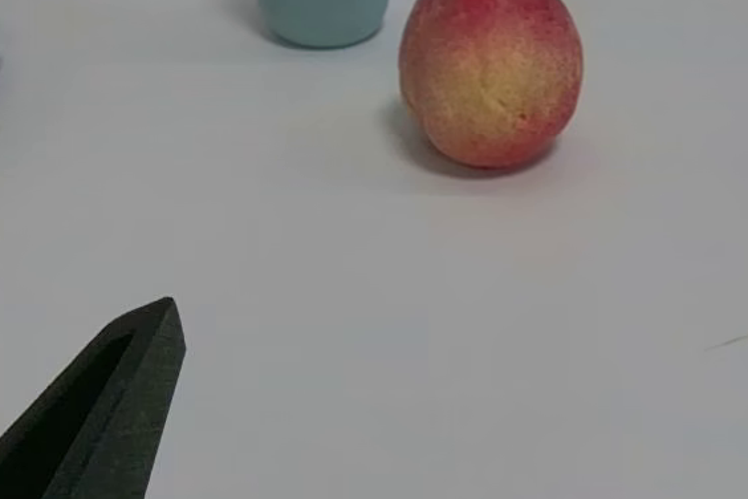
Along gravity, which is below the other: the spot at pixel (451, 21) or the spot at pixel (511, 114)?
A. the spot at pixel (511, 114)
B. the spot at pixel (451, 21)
A. the spot at pixel (511, 114)
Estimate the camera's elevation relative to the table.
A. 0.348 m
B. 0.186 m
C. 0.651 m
B. 0.186 m
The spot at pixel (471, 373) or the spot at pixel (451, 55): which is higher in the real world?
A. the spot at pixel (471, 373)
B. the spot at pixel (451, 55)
B. the spot at pixel (451, 55)
